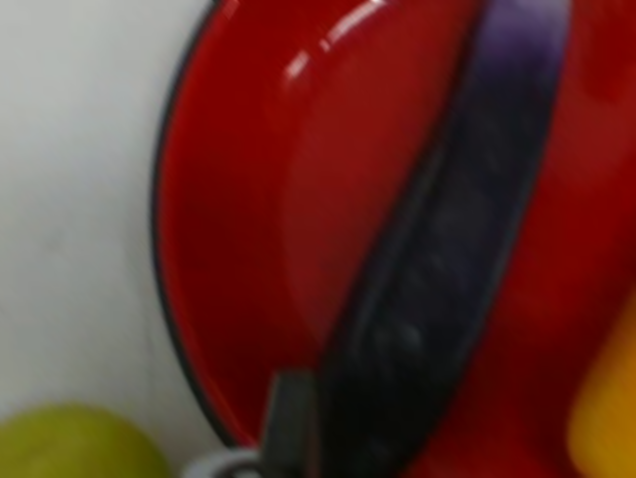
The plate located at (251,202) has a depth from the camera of 34.5 centimeters.
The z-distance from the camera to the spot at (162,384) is 34.3 centimeters.
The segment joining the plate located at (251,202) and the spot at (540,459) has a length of 12.5 centimeters.
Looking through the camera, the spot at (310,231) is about 34.3 centimeters away.
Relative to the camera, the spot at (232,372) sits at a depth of 32.7 centimeters.
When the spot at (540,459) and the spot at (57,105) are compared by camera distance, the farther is the spot at (57,105).
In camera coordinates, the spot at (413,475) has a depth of 32.1 centimeters.
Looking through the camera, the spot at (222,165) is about 34.1 centimeters away.
